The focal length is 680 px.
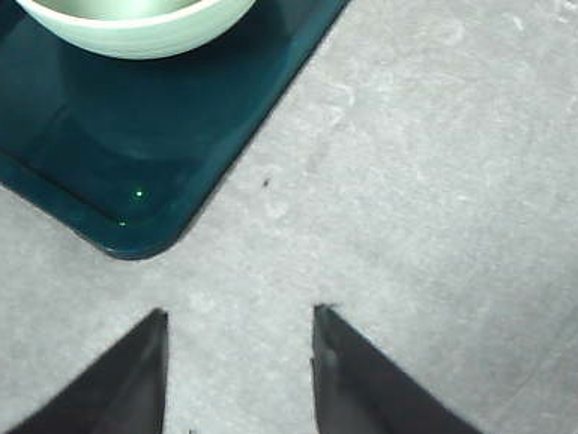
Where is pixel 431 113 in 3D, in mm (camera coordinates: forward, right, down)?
(311, 65, -47)

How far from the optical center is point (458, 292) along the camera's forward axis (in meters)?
0.28

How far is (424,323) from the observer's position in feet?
0.91

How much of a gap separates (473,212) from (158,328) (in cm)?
20.5

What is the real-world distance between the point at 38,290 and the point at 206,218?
3.01 inches

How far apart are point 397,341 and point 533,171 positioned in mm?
96

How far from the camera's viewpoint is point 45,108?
0.31m

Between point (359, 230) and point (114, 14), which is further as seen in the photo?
point (114, 14)

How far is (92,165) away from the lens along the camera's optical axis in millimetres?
299

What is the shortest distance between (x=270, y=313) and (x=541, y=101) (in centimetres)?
15.5

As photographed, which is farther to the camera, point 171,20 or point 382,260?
point 382,260

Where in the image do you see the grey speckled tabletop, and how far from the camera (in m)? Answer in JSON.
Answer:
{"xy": [527, 78], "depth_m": 0.317}

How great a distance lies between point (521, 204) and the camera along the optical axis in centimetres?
29.5

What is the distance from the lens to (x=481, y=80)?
1.041 ft

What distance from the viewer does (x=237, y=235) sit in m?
0.29

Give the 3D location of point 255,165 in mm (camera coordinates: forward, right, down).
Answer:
(302, -15, -23)

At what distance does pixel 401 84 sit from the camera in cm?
31.7

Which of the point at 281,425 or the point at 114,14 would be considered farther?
the point at 114,14
